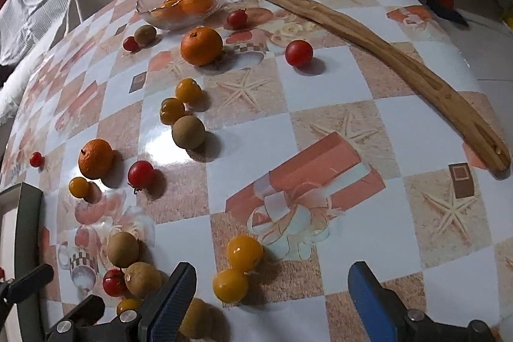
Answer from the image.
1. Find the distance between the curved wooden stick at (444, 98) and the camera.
13.9 cm.
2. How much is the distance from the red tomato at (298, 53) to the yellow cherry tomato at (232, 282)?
16.8 cm.
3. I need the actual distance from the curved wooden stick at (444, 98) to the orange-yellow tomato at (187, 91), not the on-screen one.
19.9 cm.
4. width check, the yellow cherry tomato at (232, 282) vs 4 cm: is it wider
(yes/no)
No.
